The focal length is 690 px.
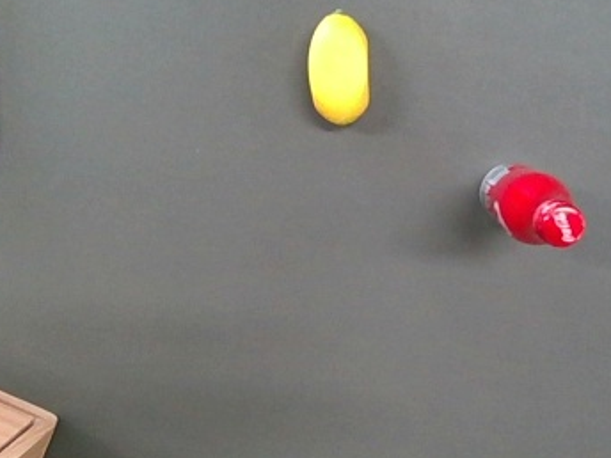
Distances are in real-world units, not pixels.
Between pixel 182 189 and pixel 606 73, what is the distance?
0.372m

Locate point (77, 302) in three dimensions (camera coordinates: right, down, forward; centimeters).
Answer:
(-20.2, 6.7, 63.0)

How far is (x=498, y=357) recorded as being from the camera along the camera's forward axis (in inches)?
23.68

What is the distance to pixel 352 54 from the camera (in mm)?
536

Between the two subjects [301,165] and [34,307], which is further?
[34,307]

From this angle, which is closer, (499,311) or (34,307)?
(499,311)

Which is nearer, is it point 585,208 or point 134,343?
point 585,208

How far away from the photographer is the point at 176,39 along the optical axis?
59.0cm

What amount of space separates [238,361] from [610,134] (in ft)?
1.252

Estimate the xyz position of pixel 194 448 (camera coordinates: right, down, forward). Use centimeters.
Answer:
(-10.3, 20.6, 64.0)

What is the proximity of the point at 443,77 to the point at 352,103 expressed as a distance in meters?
0.086

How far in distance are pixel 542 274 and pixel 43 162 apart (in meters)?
0.442

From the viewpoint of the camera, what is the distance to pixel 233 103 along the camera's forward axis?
0.592 m

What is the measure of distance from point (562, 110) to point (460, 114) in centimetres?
8.6

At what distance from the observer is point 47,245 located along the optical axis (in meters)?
0.625

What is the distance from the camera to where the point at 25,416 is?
2.072 feet

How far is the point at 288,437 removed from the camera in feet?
2.069

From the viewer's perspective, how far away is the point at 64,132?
610 millimetres

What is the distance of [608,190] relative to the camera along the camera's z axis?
1.874 ft

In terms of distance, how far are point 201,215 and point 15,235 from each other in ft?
0.541

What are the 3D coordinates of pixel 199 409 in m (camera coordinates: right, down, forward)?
(-0.097, 0.167, 0.634)
